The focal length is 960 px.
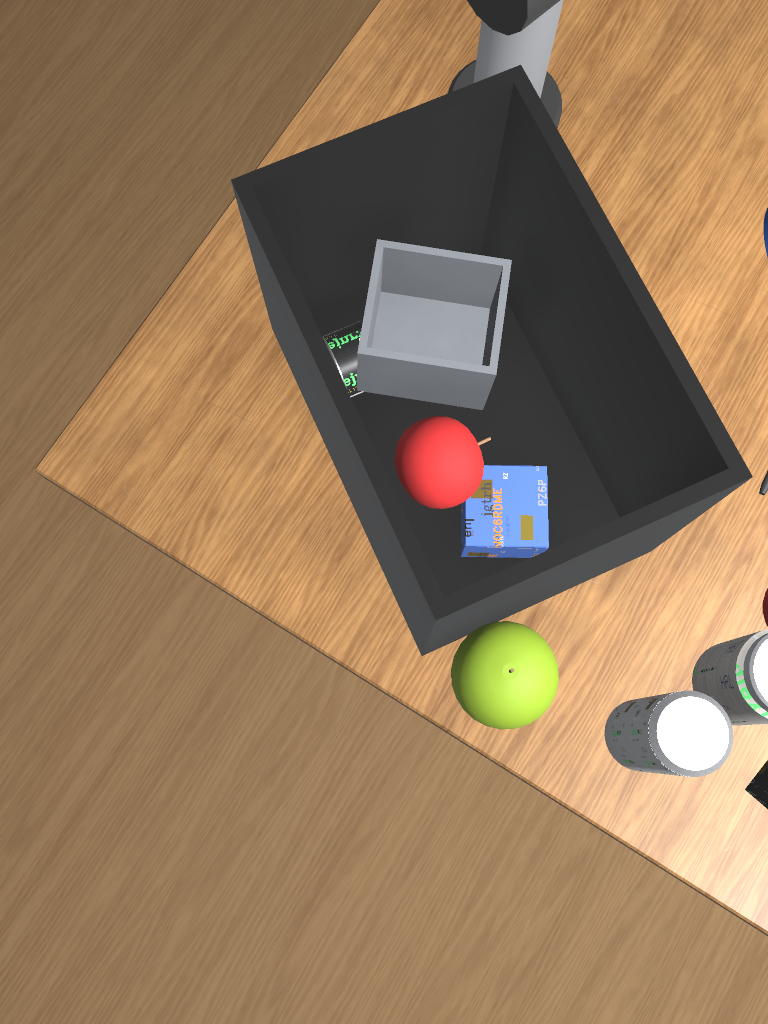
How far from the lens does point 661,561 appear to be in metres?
0.76

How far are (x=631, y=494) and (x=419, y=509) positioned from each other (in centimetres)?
16.5

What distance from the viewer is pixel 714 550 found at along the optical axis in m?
0.76

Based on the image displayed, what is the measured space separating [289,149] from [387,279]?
20.5 centimetres

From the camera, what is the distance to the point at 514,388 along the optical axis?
31.18 inches

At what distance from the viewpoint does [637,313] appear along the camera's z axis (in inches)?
22.79

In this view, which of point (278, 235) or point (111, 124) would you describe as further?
point (111, 124)

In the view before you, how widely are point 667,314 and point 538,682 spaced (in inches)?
13.53

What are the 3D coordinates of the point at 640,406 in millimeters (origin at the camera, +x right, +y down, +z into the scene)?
(169, -70, 634)

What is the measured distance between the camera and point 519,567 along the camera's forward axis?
0.54 metres

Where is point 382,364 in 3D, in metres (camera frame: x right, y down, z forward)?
(-0.001, -0.104, 0.677)

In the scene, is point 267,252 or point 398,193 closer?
point 267,252

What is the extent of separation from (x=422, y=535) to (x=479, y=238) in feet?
0.83

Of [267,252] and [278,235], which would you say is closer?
[267,252]

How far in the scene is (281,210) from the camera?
63.1 centimetres

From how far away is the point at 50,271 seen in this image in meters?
1.81

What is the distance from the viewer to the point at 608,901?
60.82 inches
